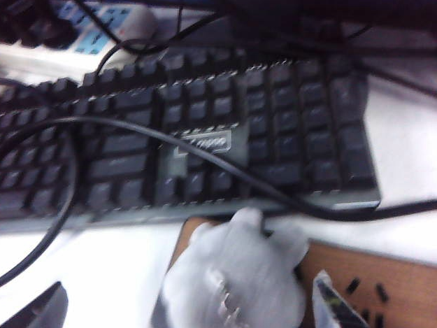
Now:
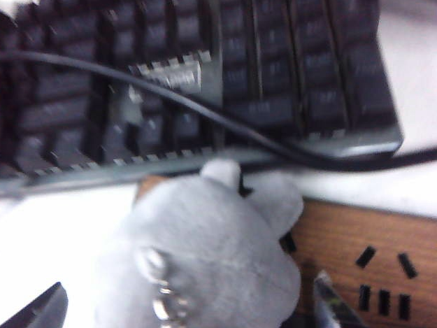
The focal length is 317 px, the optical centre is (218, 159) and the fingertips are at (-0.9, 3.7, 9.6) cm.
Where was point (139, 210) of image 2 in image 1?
[202, 244]
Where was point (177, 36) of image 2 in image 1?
[214, 110]
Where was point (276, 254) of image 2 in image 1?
[290, 279]
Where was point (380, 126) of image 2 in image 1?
[365, 188]
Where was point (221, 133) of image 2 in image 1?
[247, 188]
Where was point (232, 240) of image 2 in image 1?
[264, 267]
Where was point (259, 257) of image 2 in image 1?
[280, 278]
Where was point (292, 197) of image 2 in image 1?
[301, 239]
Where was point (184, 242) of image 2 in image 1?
[235, 266]
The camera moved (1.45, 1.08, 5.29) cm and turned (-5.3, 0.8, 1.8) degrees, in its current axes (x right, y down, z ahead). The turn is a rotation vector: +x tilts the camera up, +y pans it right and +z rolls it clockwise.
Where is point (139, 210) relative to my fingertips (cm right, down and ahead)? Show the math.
Match in image 1: (202, 244)
Lens distortion: small
With the camera's turn undone = (202, 244) rotated by (5.3, -0.8, -1.8) degrees = (200, 214)
Disparity in x = 200 - 139 = 61 px
Pixels from centre = 200 - 218 = -18 px
Depth = (focal length × move right - pixels from centre × move ahead) / disparity = (317 × 1.45 - (-18) × 5.29) / 61 = (459.65 - (-95.22)) / 61 = 554.87 / 61 = 9.1 cm
Right of the camera = (x - centre x) × depth / focal length = (139 - 218) × 9.1 / 317 = -2.3 cm
Down from the camera = (y - centre y) × depth / focal length = (210 - 159) × 9.1 / 317 = 1.5 cm
From the fingertips = (right, down, depth) - fingertips = (-2.3, 1.5, 9.1) - (-0.9, 3.7, 9.6) = (-1.4, -2.2, -0.5) cm
Between the fingers? no
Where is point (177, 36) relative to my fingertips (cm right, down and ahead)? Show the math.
Match in image 1: (214, 110)
Lens distortion: small
With the camera's turn undone = (214, 110) rotated by (5.3, -0.8, -1.8) degrees = (207, 80)
Disparity in y = 80 - 36 = 44 px
Pixels from centre = 80 - 159 = -79 px
Depth = (focal length × move down - pixels from centre × move ahead) / disparity = (317 × 1.08 - (-79) × 5.29) / 44 = (342.36 - (-417.91)) / 44 = 760.27 / 44 = 17.3 cm
Right of the camera = (x - centre x) × depth / focal length = (177 - 218) × 17.3 / 317 = -2.2 cm
Down from the camera = (y - centre y) × depth / focal length = (36 - 159) × 17.3 / 317 = -6.7 cm
From the fingertips = (right, down, depth) - fingertips = (-2.2, -6.7, 17.3) - (-0.9, 3.7, 9.6) = (-1.3, -10.4, 7.7) cm
Between the fingers? no
